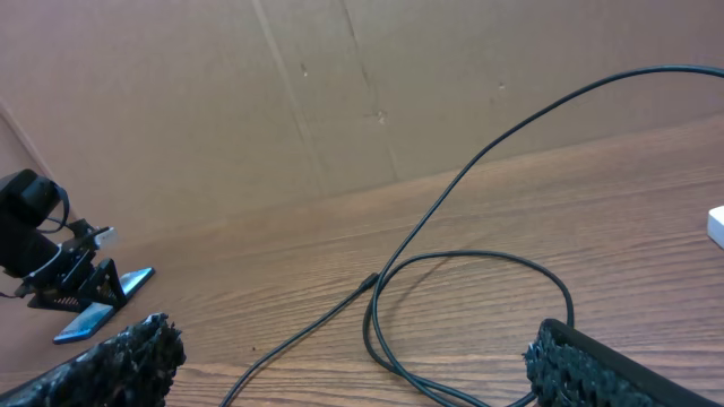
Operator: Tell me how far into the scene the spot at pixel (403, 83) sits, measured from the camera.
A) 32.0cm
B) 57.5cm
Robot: B
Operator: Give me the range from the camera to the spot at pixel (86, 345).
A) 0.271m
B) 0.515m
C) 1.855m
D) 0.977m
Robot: B
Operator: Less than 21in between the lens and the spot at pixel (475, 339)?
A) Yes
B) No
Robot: A
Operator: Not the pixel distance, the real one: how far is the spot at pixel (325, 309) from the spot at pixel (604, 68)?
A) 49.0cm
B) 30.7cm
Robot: A
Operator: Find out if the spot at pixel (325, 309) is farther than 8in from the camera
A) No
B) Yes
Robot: B
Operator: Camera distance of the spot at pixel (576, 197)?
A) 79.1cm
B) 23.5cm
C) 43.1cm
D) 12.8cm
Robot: C
